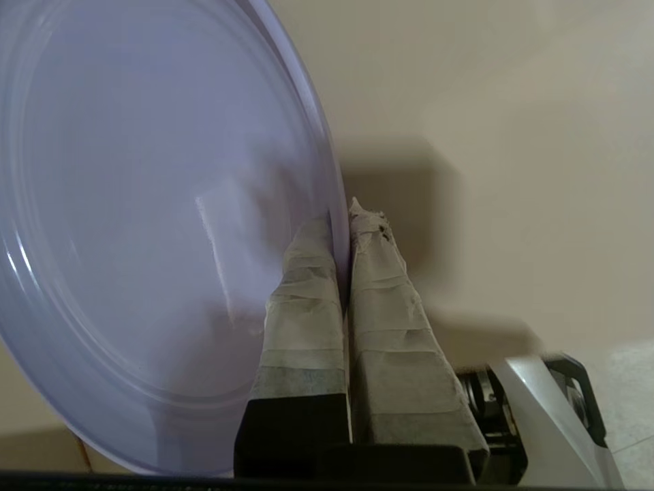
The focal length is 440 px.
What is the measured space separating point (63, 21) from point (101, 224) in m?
0.08

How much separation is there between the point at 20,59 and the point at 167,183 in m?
0.07

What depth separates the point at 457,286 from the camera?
0.20 meters

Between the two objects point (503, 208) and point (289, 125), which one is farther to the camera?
point (503, 208)

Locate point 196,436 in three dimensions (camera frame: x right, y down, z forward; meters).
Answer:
(-0.053, 0.077, 0.175)

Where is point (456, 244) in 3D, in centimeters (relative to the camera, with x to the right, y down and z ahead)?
(5.6, 0.0, 19.4)

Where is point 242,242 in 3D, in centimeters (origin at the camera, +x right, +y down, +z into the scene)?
(-3.3, -0.1, 16.7)

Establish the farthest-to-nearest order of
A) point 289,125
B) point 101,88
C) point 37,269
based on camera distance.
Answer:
1. point 37,269
2. point 101,88
3. point 289,125

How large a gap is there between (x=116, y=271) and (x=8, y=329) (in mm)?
56

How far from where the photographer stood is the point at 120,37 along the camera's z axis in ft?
0.50

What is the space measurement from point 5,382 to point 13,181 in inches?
6.50

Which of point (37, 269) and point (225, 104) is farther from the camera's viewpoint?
point (37, 269)

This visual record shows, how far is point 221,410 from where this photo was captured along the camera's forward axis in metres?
0.18

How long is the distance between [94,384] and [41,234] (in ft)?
0.24

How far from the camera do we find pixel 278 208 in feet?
0.51

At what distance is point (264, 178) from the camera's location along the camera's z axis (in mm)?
153

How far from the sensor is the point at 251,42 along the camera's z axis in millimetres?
134

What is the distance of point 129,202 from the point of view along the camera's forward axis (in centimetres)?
18.2

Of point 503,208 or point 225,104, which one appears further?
point 503,208

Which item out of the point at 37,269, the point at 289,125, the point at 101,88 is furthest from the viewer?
the point at 37,269

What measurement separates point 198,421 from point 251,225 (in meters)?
0.09

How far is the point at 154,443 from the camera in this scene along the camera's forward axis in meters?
0.18

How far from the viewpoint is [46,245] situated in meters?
0.20
